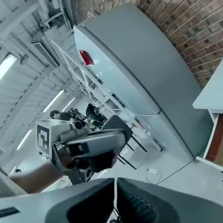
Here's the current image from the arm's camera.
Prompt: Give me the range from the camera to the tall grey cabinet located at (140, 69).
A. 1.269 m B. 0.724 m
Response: B. 0.724 m

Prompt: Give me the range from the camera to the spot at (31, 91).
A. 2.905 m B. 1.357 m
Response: A. 2.905 m

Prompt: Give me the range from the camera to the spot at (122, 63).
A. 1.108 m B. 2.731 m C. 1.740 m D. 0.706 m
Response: D. 0.706 m

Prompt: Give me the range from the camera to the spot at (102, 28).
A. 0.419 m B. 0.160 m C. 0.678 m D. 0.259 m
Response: C. 0.678 m

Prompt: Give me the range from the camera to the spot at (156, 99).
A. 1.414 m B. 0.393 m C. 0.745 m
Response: C. 0.745 m

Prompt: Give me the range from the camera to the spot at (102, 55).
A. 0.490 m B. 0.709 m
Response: B. 0.709 m

